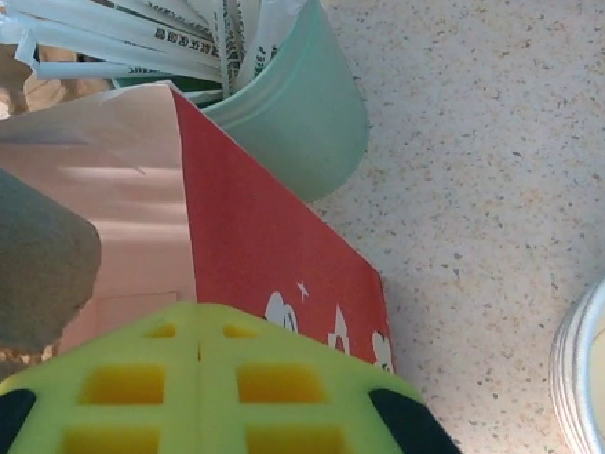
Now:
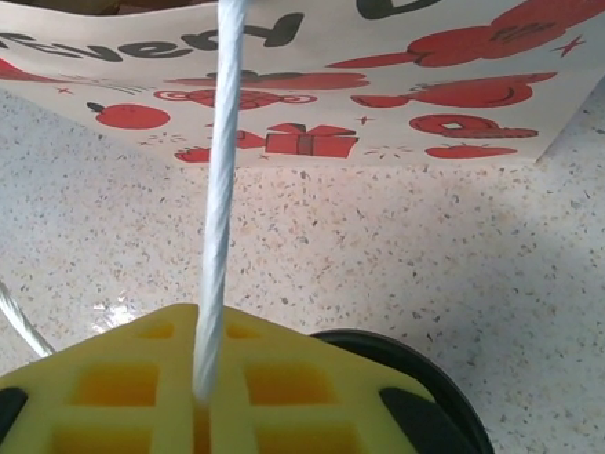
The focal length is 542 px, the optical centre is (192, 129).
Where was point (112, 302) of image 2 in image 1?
out of view
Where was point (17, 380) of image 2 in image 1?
on the gripper
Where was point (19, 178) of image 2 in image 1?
out of view
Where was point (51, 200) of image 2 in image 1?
out of view
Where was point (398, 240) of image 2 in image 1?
out of view
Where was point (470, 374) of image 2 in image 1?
out of view
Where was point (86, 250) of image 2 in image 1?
out of view
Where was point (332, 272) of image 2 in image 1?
out of view
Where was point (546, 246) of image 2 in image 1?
out of view
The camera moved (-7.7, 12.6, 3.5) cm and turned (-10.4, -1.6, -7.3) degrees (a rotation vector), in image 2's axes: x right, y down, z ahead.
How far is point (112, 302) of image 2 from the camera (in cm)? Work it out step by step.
In image 1: out of view, so can't triangulate
Depth ≈ 36.0 cm
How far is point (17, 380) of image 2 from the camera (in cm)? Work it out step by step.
In image 1: it moves with the camera, so can't triangulate
Depth ≈ 6.5 cm
